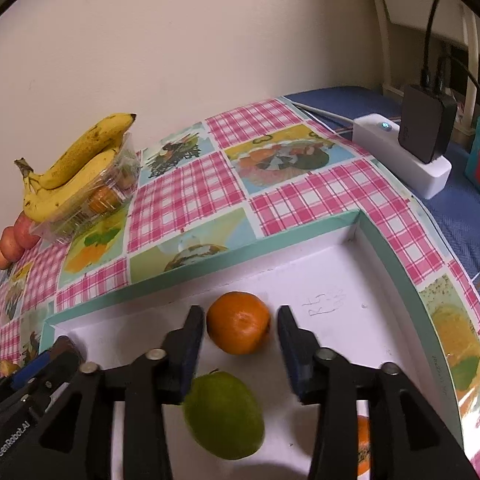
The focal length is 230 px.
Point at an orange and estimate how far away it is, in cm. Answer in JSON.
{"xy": [238, 319], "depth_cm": 11.1}
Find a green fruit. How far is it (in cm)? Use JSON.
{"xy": [221, 410], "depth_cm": 8.4}
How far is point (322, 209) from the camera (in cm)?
16.5
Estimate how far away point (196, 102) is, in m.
0.31
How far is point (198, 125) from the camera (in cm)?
32.6
